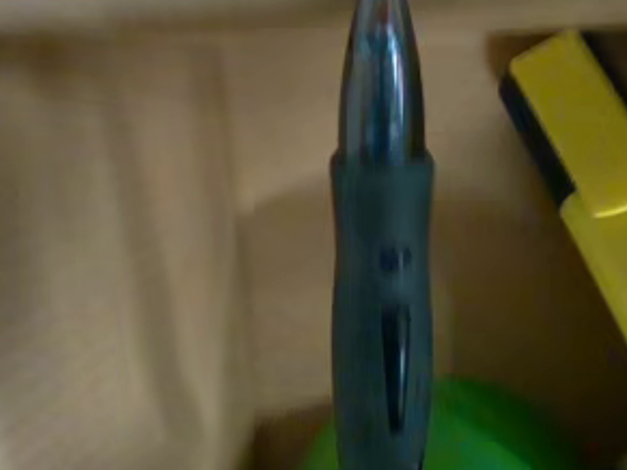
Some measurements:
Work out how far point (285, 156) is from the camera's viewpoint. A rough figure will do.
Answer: about 18 centimetres
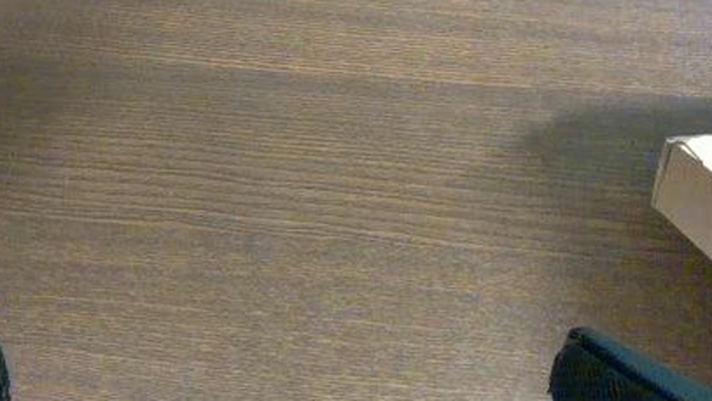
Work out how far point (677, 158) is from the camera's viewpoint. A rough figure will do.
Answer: about 30 centimetres
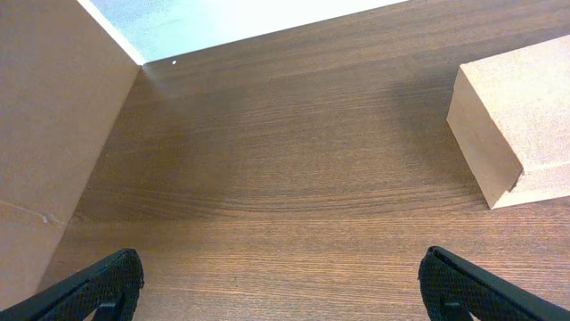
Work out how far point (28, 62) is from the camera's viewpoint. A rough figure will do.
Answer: about 49 centimetres
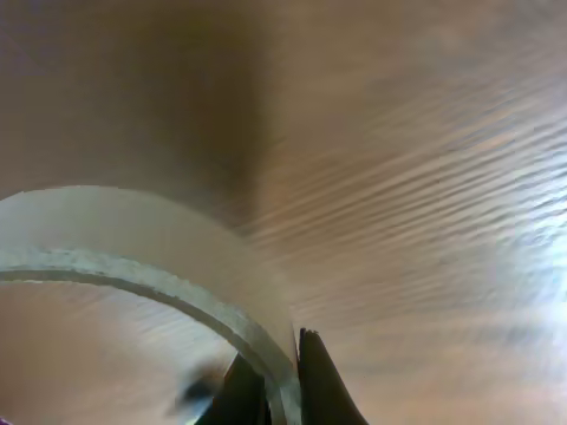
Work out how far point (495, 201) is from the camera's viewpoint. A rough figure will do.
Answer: about 10 centimetres
